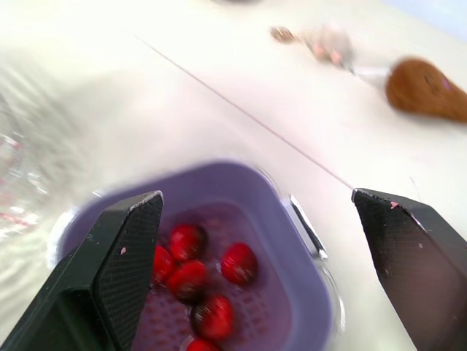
open gripper how much for the red cherry at (x=238, y=263)?

about 2.8 centimetres

Can you tell how far the red cherry at (x=238, y=263) is from the camera?

about 20.8 centimetres

